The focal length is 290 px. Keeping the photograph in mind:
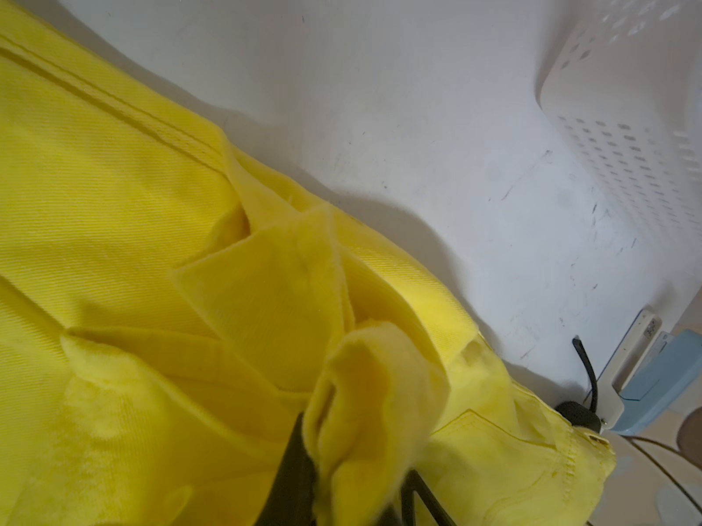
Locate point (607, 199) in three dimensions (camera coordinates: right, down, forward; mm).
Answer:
(240, -56, 296)

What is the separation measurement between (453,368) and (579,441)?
212 millimetres

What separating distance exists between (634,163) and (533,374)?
8.72 inches

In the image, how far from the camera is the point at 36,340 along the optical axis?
0.12 meters

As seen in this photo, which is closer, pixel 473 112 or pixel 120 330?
pixel 120 330

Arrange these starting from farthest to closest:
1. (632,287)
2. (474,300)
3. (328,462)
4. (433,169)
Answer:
(632,287) > (474,300) > (433,169) > (328,462)

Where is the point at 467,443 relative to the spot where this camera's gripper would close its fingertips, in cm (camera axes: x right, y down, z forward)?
(11.2, 10.2, 18.1)

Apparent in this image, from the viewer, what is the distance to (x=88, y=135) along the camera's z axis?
0.12m

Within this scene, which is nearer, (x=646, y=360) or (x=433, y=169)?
(x=433, y=169)

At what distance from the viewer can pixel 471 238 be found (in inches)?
9.57

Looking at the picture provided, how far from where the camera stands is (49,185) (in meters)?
0.12

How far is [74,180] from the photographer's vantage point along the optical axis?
0.12m

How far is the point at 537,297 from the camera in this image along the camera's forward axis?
30.4 centimetres

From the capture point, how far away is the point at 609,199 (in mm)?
293

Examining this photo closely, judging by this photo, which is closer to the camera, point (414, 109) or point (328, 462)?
point (328, 462)

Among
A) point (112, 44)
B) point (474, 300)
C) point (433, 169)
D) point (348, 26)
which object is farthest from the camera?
point (474, 300)

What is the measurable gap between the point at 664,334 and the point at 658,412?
0.09m

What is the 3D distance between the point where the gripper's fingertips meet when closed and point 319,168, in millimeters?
131

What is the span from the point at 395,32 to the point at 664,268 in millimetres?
455

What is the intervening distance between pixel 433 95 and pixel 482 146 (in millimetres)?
56

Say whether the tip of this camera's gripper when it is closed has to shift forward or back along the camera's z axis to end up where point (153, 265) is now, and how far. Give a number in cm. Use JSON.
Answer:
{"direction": "forward", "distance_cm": 4.1}

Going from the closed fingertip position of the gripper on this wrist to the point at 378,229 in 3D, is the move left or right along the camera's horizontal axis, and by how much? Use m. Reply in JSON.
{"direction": "right", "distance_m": 0.026}

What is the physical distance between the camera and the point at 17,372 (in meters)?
0.12

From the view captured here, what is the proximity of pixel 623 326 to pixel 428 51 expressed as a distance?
1.371ft

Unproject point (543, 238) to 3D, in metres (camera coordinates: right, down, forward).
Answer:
(0.174, -0.021, 0.282)

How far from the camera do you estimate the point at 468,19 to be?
190mm

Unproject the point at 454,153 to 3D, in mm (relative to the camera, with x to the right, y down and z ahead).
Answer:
(72, -72, 213)
